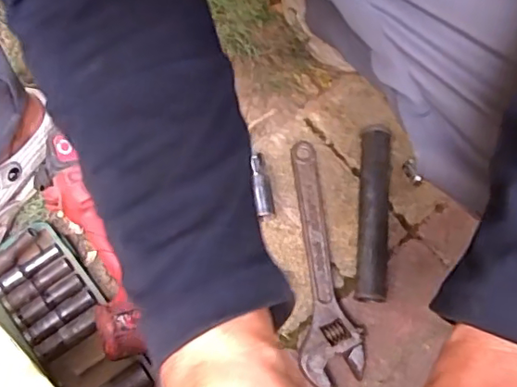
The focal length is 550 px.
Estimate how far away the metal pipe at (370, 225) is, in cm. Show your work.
Edge pixels: (377, 125), (370, 301)
Real size ≈ 20.2 cm
Size in the image = √((377 − 370)² + (301 − 125)²) = 176 px
Distance = focal length × real size ÷ size in the image = 550 × 20.2 ÷ 176 = 63.1 cm
